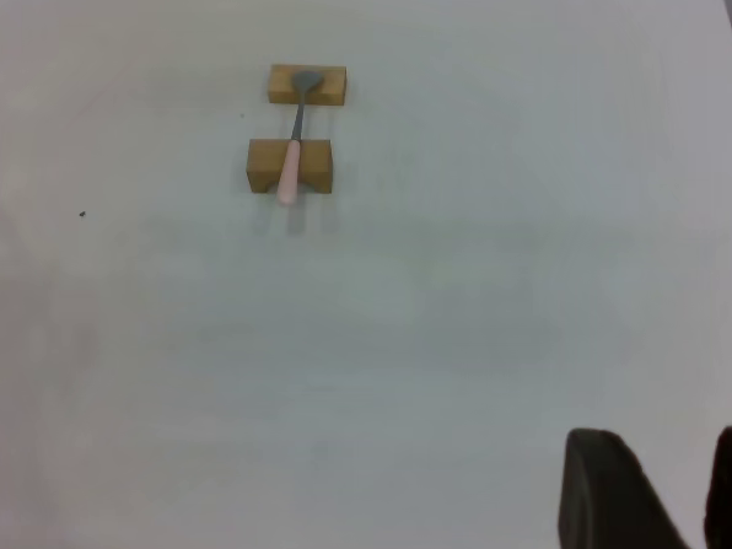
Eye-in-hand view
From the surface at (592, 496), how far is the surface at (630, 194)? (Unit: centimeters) 51.9 centimeters
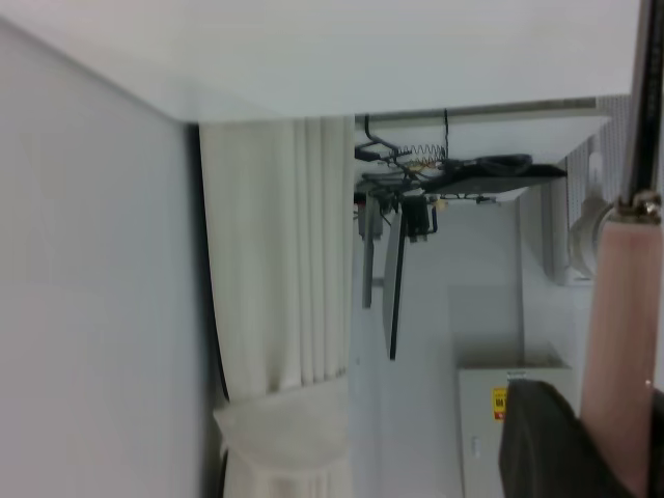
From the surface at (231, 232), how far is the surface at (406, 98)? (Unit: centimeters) 25.0 centimeters
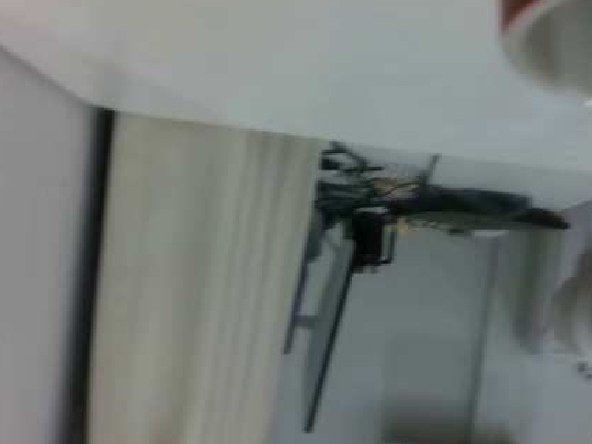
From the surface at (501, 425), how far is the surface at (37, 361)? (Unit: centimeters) 235.6 centimeters
